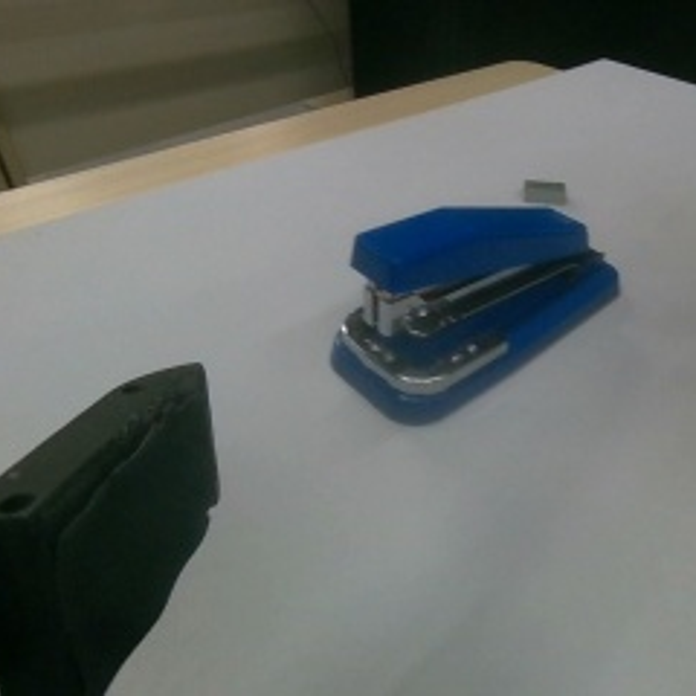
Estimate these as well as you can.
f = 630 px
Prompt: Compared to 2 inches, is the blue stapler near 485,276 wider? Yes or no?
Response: yes

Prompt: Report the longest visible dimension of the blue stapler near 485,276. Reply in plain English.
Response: About 4.5 inches.

